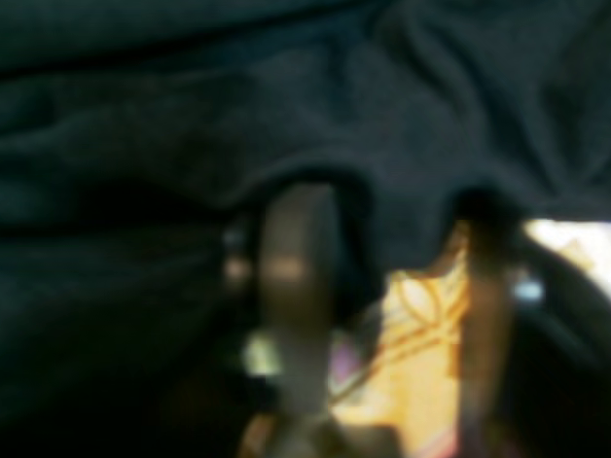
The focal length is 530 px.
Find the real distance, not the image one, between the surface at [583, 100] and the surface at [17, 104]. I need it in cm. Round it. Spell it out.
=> Twelve centimetres.
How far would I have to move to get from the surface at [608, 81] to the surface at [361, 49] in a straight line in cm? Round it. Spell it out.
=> Five centimetres.
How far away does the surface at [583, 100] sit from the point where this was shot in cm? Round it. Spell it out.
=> Ten centimetres.
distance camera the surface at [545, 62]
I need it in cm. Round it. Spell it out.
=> Eleven centimetres.
